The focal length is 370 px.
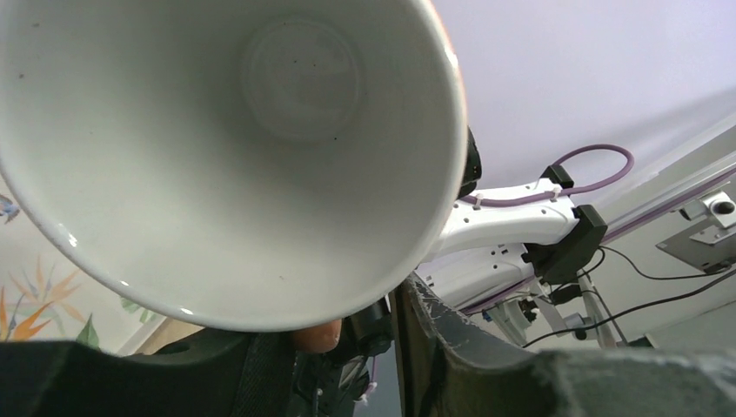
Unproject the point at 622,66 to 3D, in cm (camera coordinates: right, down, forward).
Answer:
(47.6, -26.5, 68.8)

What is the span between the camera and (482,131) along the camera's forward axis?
0.76 metres

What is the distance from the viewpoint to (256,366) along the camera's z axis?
6.7 centimetres

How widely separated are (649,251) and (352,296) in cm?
89.7

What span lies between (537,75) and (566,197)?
38.7cm

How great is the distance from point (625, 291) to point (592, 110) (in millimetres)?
353

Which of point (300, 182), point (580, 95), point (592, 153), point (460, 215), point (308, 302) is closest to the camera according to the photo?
point (308, 302)

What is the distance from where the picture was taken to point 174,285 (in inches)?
3.17

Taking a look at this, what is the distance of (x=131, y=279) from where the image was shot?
0.08 m

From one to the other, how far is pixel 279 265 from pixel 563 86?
775 millimetres

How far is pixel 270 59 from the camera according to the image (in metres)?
0.13

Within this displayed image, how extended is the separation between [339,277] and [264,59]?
0.290 ft

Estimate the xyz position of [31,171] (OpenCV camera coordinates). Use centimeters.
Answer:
(-6.5, -0.7, 7.3)

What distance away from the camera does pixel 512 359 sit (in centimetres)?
3.2

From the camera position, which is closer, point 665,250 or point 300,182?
point 300,182

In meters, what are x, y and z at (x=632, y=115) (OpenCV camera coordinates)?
(0.524, -0.185, 0.729)

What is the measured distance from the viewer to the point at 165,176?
0.10 metres

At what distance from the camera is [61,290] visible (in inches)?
13.85

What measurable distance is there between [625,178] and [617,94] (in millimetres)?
185

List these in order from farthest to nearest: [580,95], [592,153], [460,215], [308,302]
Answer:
1. [592,153]
2. [580,95]
3. [460,215]
4. [308,302]

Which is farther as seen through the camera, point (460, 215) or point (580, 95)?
point (580, 95)

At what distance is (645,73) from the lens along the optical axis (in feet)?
2.27

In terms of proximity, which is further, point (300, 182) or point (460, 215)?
point (460, 215)
